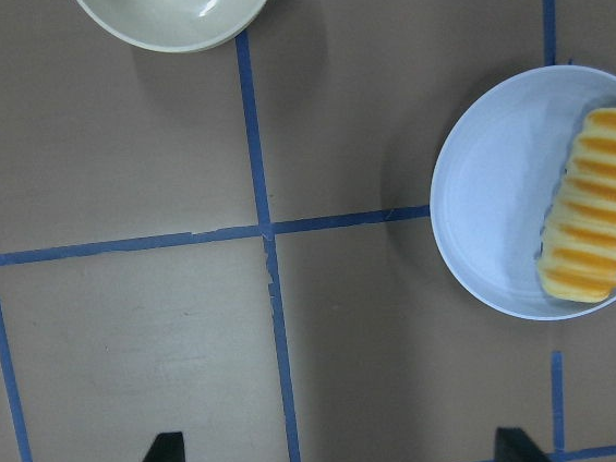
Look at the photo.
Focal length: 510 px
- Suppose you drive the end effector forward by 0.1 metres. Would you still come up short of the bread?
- yes
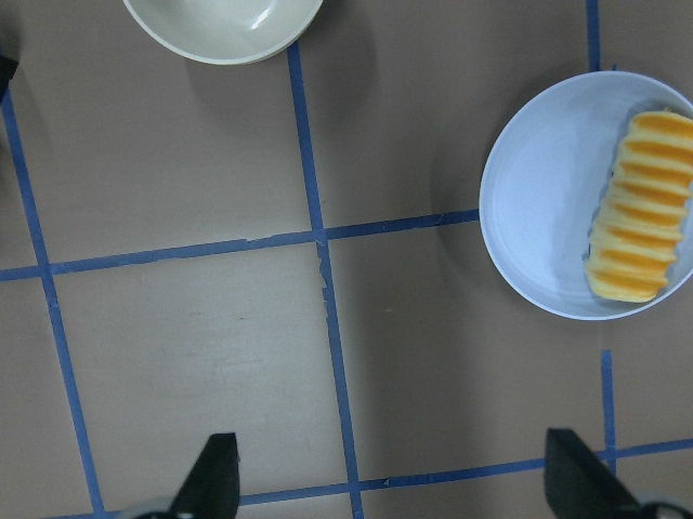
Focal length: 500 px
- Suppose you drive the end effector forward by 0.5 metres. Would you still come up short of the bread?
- no
